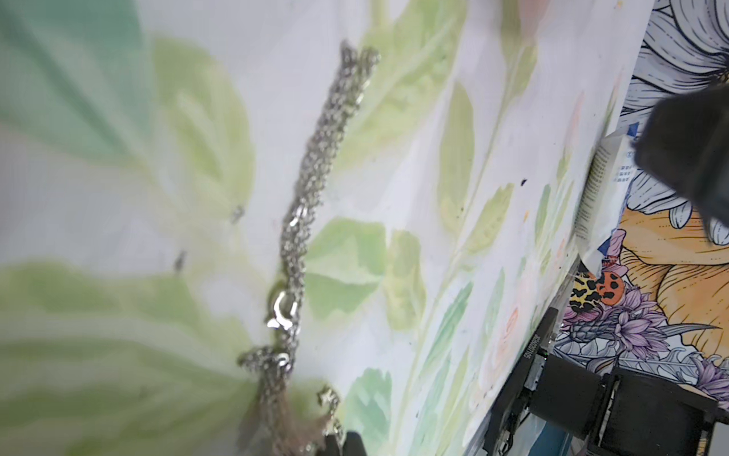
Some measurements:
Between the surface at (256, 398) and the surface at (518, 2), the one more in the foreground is the surface at (256, 398).
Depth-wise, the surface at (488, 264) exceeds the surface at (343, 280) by 9.9 cm.
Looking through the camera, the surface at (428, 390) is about 16.8 cm away.
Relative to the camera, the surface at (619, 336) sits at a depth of 65.7 cm.
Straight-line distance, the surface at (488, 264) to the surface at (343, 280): 11.9 cm.
